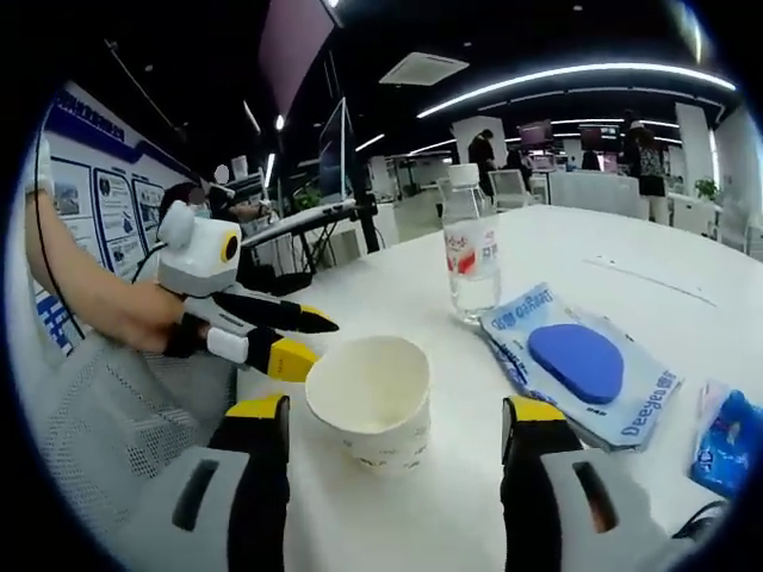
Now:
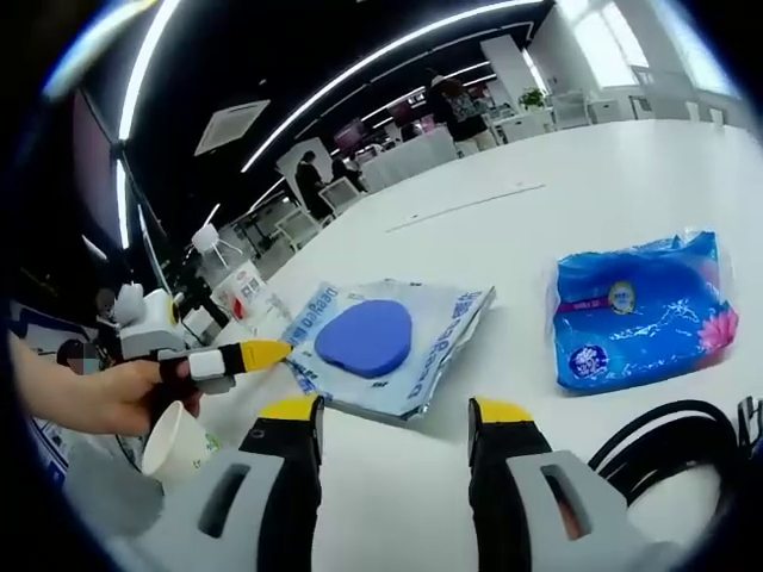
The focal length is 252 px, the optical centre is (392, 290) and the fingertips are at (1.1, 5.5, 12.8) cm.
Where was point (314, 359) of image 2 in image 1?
[524, 353]
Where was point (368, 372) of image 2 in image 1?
[585, 395]
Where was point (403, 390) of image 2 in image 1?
[616, 424]
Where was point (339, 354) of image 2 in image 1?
[557, 364]
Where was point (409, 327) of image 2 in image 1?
[621, 373]
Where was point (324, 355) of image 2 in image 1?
[540, 357]
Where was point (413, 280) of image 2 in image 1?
[627, 333]
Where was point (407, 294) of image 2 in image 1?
[621, 342]
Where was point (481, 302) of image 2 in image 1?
[675, 385]
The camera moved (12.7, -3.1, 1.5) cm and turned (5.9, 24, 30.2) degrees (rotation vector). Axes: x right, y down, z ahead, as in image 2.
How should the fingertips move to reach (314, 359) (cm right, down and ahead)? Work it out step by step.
Same point in image 1: (524, 353)
Lens distortion: too large to triangulate
Depth ≈ 22.2 cm
Right of the camera ≈ -7.4 cm
Down from the camera ≈ 6.5 cm
Offset = (right, down, depth) - fingertips = (-7.4, 6.5, 22.2) - (1.1, 5.5, 12.8) = (-8.5, 1.0, 9.4) cm
Between the fingers? no
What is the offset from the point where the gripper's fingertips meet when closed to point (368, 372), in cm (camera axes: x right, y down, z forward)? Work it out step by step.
Same point in image 1: (585, 395)
Lens distortion: too large to triangulate
Depth ≈ 17.3 cm
Right of the camera ≈ -1.7 cm
Down from the camera ≈ 5.9 cm
Offset = (right, down, depth) - fingertips = (-1.7, 5.9, 17.3) - (1.1, 5.5, 12.8) = (-2.8, 0.4, 4.5) cm
Between the fingers? no
